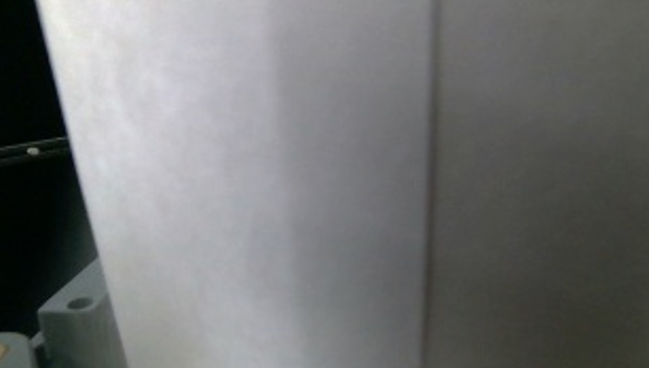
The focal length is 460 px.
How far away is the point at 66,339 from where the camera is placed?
0.067 metres

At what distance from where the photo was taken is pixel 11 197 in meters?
1.032

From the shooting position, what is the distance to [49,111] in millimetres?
1074

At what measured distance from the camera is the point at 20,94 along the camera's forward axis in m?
1.037

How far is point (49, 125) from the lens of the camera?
107.6 cm

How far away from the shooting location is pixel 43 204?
1071 millimetres

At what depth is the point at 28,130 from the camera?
3.447 ft

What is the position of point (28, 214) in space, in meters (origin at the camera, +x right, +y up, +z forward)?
(-0.678, -0.071, 1.054)

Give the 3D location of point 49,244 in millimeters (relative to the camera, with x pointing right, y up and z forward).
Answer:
(-648, -143, 1080)

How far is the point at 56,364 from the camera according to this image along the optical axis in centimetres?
6.8

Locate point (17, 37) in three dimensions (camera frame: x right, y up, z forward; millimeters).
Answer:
(-668, 319, 1024)

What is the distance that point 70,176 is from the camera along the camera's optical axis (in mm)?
1105
